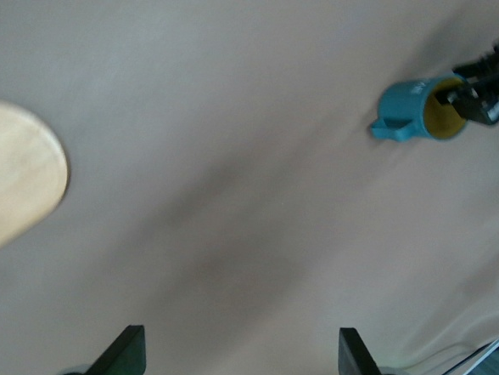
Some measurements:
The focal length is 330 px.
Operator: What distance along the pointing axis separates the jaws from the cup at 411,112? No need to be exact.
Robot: ~27 centimetres
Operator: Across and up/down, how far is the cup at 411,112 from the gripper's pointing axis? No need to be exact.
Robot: Right: 20 centimetres, up: 16 centimetres
